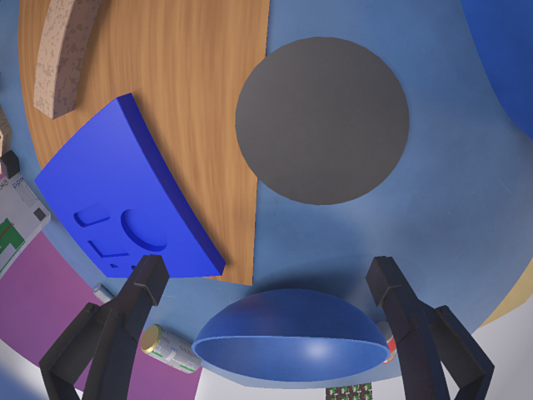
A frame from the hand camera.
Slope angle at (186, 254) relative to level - 0°
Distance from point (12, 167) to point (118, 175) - 24.1 cm
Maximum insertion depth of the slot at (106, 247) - 0.4 cm
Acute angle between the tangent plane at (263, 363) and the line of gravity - 22°
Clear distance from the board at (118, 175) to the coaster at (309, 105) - 5.7 cm
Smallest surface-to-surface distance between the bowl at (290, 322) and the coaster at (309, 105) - 7.4 cm
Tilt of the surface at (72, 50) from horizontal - 90°
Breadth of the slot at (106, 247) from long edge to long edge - 2.7 cm
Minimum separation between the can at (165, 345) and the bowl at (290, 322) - 17.1 cm
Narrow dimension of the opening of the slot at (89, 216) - 1.9 cm
